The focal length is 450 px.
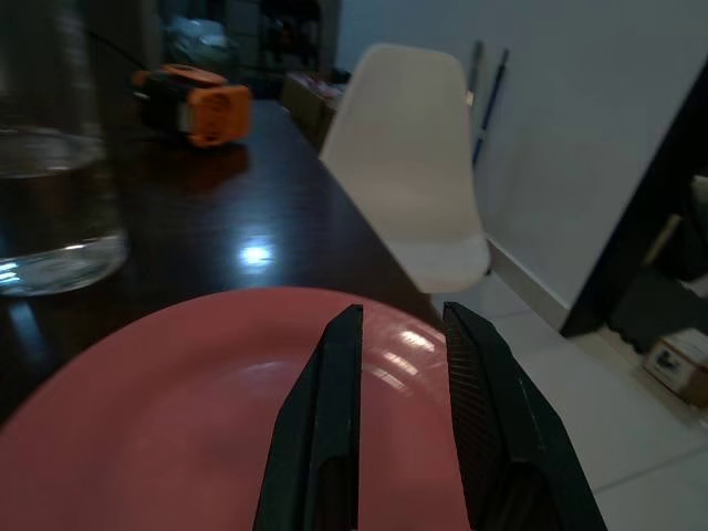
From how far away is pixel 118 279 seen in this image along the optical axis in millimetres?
252

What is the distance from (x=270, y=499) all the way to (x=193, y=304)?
16.1cm

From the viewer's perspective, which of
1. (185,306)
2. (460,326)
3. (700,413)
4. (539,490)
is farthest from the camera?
(700,413)

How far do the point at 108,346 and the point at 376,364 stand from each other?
11.5 cm

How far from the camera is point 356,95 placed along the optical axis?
1.004 metres

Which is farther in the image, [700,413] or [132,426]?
[700,413]

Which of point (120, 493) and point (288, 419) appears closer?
point (288, 419)

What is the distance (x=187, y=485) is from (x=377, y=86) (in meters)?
0.981

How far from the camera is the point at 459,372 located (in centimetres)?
9.1

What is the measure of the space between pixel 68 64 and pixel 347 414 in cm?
19.3

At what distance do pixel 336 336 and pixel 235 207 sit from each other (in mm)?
275

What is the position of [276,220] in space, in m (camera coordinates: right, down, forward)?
(-0.058, -0.032, 0.338)

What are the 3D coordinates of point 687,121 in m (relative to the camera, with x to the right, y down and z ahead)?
(0.736, -0.312, 0.966)

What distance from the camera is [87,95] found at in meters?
0.196

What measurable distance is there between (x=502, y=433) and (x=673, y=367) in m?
1.404

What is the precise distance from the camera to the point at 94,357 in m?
0.176

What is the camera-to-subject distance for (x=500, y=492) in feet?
0.218

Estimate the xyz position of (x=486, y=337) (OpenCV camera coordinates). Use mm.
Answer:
(27, 15, 89)

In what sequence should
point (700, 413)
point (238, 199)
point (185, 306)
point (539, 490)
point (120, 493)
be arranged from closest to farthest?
point (539, 490) → point (120, 493) → point (185, 306) → point (238, 199) → point (700, 413)

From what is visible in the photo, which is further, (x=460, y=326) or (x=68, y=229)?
(x=68, y=229)

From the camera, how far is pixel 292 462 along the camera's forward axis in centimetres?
6.4

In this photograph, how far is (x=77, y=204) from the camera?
20.9 cm

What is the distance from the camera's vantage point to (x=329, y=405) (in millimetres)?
71
